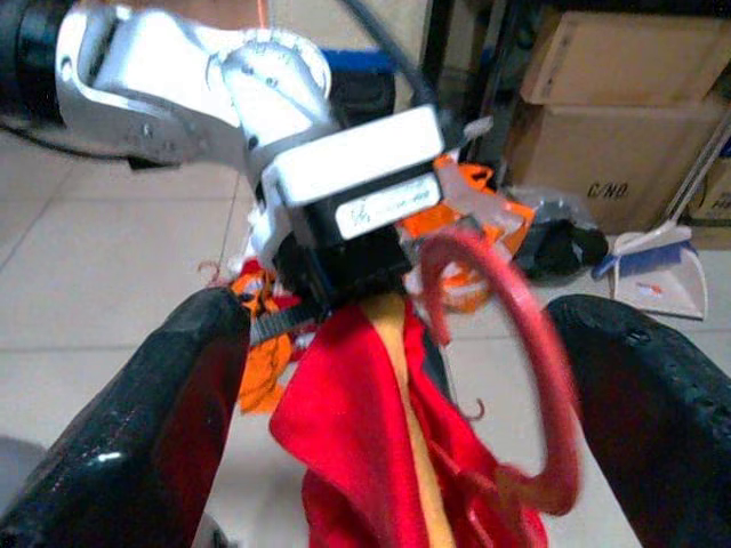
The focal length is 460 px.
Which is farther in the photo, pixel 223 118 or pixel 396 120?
pixel 223 118

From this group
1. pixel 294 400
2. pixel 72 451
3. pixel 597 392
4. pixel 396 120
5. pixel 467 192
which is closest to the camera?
pixel 72 451

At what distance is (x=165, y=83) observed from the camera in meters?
0.22

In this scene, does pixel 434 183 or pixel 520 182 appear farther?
pixel 520 182

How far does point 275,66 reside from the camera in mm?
222

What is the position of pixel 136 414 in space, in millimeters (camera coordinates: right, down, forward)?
(-30, 19, 60)

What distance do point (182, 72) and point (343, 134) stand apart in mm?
129

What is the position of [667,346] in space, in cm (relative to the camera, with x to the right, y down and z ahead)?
(4.7, 1.2, 7.2)

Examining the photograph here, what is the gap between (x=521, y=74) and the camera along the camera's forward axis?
3.501ft

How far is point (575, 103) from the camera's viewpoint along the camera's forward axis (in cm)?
104.8

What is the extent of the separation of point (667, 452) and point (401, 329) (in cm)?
14.7

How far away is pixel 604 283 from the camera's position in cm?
115.6

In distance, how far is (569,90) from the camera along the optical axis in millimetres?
1031

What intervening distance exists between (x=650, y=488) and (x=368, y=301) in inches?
5.95

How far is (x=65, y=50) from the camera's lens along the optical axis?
0.22m

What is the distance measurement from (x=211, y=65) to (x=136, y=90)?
38 mm

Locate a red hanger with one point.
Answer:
(539, 331)

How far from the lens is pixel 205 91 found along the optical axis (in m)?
0.22
